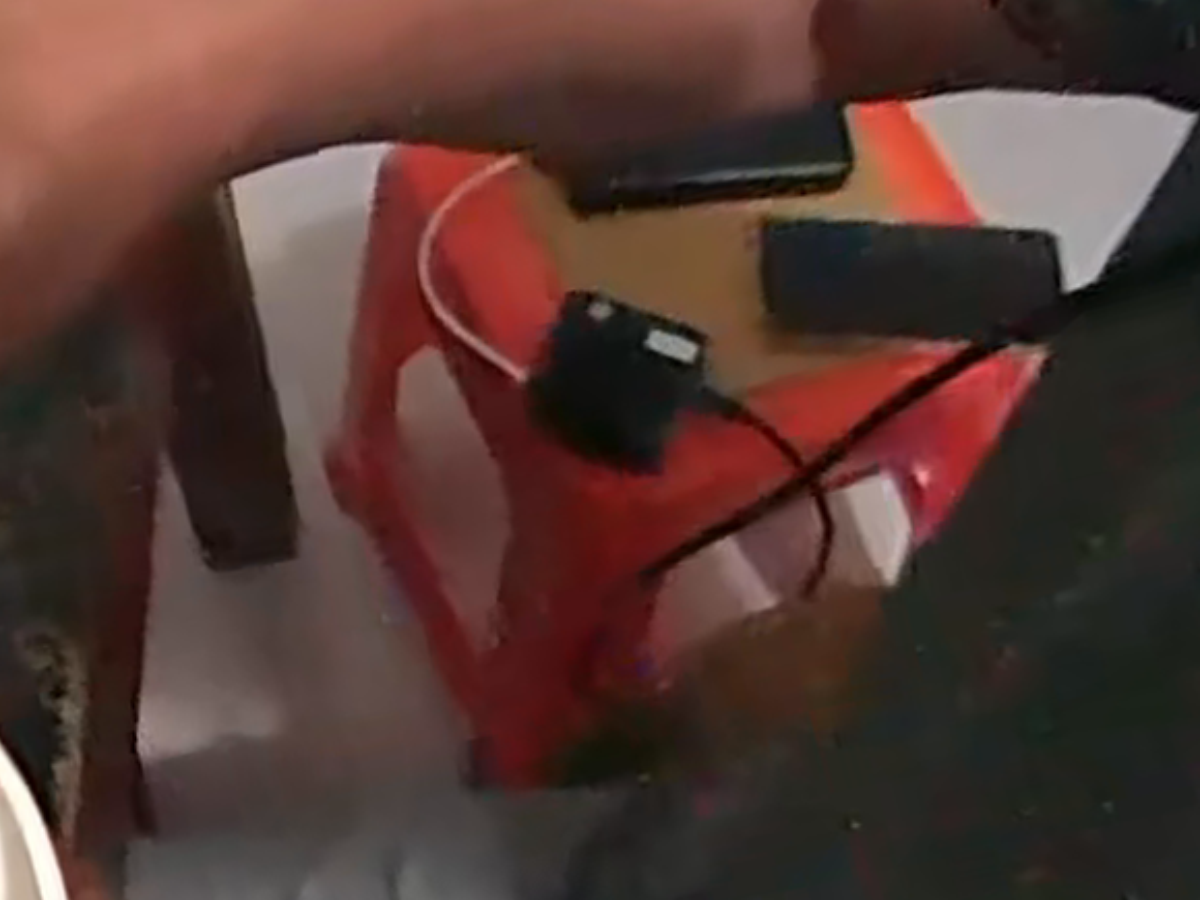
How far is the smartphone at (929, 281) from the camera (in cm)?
89.4
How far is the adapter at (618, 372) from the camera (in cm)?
87.2
